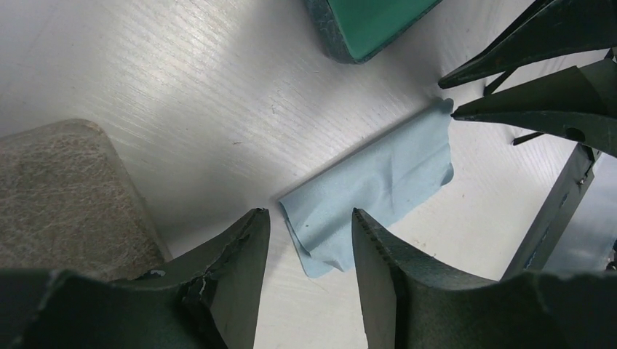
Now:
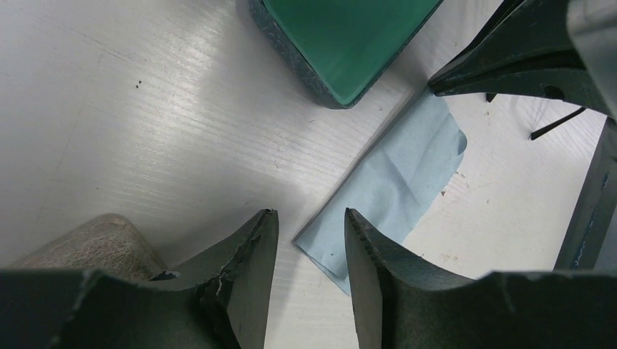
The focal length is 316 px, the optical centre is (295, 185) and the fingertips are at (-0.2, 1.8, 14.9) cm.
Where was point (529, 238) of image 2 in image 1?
[491, 239]
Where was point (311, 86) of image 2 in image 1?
[325, 31]
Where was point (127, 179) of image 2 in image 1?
[109, 86]
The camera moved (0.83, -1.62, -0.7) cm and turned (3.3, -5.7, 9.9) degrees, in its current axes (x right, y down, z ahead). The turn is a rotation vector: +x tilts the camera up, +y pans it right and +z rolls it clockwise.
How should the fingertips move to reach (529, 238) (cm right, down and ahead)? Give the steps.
In image 1: (491, 239)
Lens distortion: too large to triangulate
Depth ≈ 27.2 cm
Right of the camera ≈ 21.3 cm
Down from the camera ≈ 4.7 cm
Offset = (right, down, depth) − fingertips = (21.3, 4.7, 27.2) − (-0.2, 1.8, 14.9) = (21.5, 2.9, 12.3) cm
If I closed now, would that point be between the fingertips? no
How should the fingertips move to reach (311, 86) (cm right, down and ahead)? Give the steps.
In image 1: (325, 31)
Lens distortion: small
With the camera's turn undone = (325, 31) rotated by (-3.3, 5.7, -9.9) degrees = (331, 46)
Shift in y = 46 − 86 = -40 px
Pixels from centre = 46 − 185 = -139 px
Depth = (focal length × move down − pixels from centre × move ahead) ÷ shift = (316 × (-1.62) − (-139) × (-0.7)) ÷ (-40) = (-511.92 − 97.3) ÷ (-40) = -609.22 ÷ (-40) = 15.2 cm
Right of the camera = (x − centre x) × depth ÷ focal length = (311 − 295) × 15.2 ÷ 316 = 0.8 cm
Down from the camera = (y − centre y) × depth ÷ focal length = (86 − 185) × 15.2 ÷ 316 = -4.8 cm
Offset = (right, down, depth) − fingertips = (0.8, -4.8, 15.2) − (-0.2, 1.8, 14.9) = (1.0, -6.6, 0.3) cm
If I closed now, would that point be between the fingertips? no
